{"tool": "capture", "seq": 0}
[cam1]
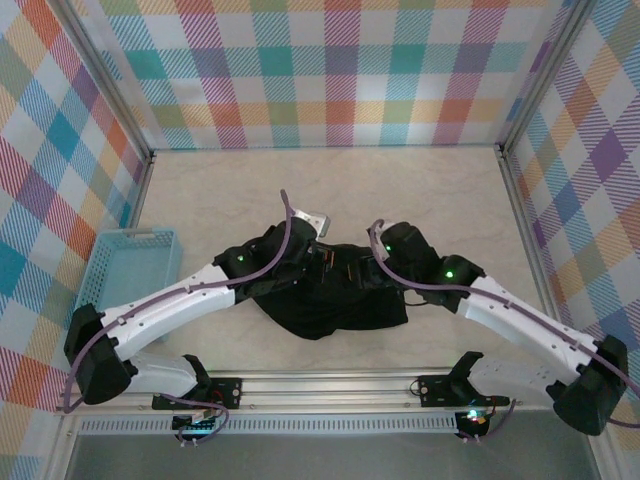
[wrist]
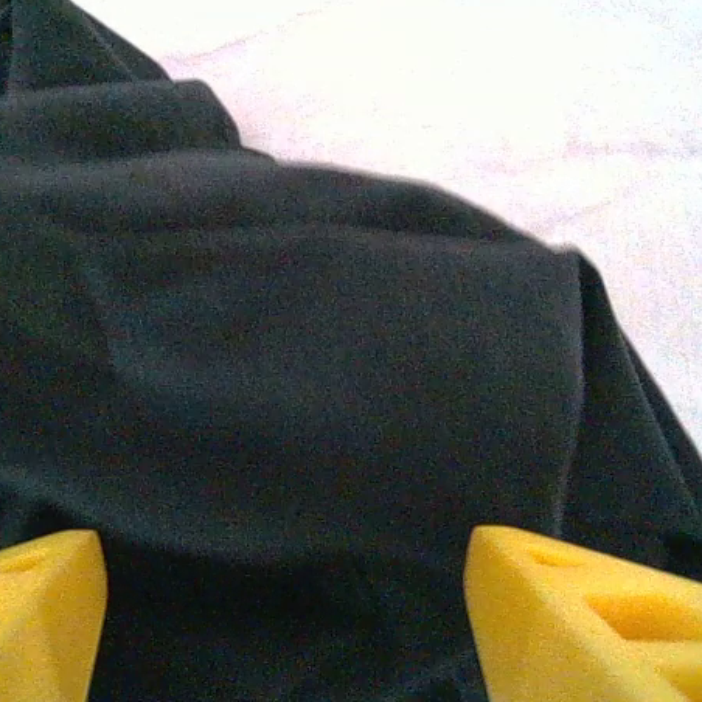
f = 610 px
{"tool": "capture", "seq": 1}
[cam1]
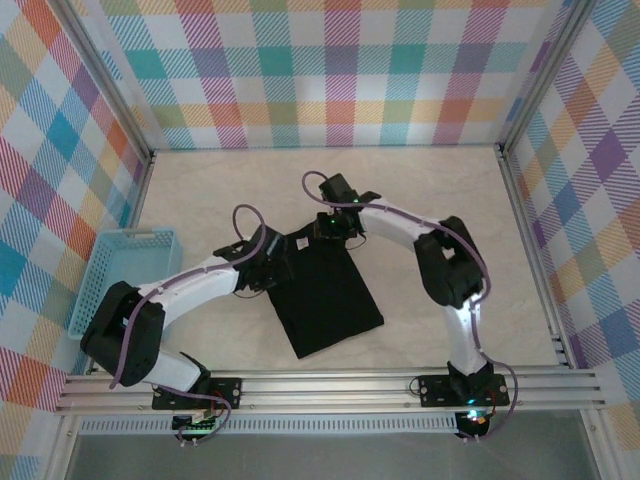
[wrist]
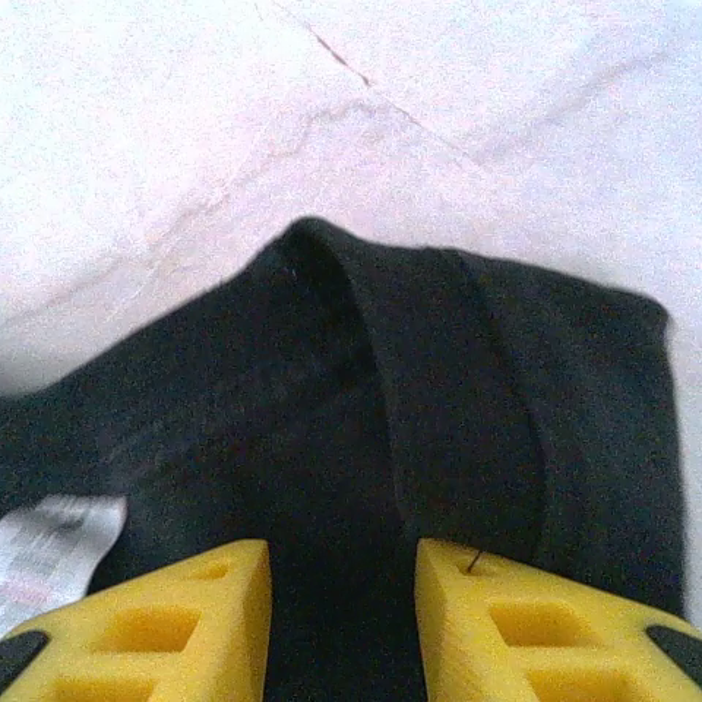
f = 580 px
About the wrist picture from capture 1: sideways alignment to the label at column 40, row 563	Left by 0.060m.
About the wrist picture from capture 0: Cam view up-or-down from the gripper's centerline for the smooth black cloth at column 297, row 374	Up.
